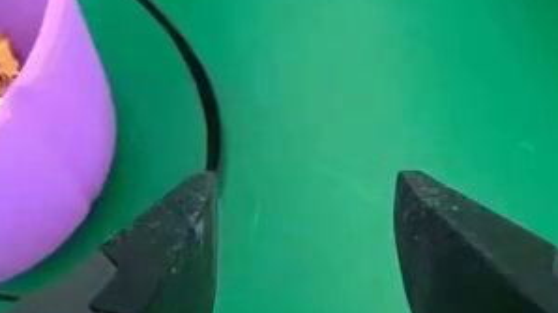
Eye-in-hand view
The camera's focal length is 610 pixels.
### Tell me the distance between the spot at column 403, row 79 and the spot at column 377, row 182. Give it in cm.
approx 6.3 cm

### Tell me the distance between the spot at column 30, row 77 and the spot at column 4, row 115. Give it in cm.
approx 1.4 cm

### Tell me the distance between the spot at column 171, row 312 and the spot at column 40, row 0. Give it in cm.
approx 26.7 cm

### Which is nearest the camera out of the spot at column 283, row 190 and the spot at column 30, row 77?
The closer one is the spot at column 30, row 77.

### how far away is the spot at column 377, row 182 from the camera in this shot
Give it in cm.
Close to 31.3 cm.

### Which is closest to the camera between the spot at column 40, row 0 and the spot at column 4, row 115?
The spot at column 4, row 115, I think.

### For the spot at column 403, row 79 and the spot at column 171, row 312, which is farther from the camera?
The spot at column 403, row 79, it's more distant.

